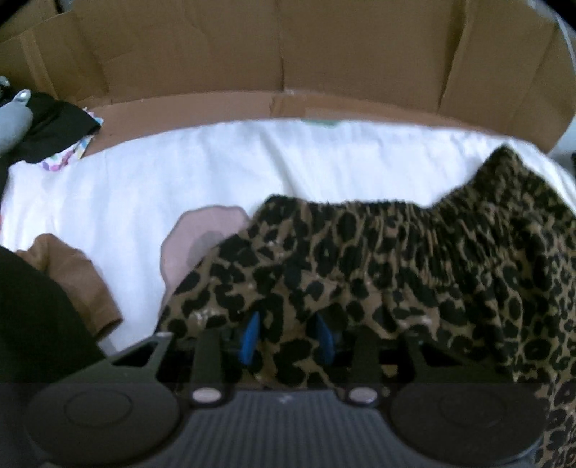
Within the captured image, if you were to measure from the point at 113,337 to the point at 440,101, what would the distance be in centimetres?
41.6

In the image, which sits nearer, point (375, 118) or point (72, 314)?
point (72, 314)

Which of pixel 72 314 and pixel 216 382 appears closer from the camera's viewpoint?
pixel 216 382

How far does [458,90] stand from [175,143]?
33.3cm

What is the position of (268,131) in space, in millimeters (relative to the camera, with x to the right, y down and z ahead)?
(-18, -110, 218)

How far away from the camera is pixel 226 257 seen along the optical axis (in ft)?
0.47

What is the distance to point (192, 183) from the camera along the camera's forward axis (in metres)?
0.19

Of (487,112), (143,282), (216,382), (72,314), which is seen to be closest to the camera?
(216,382)

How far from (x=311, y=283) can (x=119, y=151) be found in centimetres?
23.1

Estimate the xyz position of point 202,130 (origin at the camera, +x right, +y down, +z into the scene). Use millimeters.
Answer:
(-81, -117, 222)

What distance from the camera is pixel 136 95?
0.888 ft

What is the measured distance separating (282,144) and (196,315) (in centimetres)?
15.3

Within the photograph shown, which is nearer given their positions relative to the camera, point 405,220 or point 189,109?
point 405,220

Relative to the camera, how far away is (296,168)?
0.20 metres

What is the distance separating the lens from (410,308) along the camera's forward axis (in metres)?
0.14

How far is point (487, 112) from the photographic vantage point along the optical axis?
0.24 metres

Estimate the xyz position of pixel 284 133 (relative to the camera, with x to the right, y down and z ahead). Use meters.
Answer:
(-0.004, -0.106, 0.216)

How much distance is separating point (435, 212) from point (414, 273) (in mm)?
62

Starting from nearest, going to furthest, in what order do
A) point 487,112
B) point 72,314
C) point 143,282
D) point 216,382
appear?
point 216,382
point 72,314
point 143,282
point 487,112

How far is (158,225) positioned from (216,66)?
22.9cm

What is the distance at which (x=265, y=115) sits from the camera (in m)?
0.27

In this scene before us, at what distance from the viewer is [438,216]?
17.4cm

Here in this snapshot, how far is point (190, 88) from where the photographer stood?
279 mm
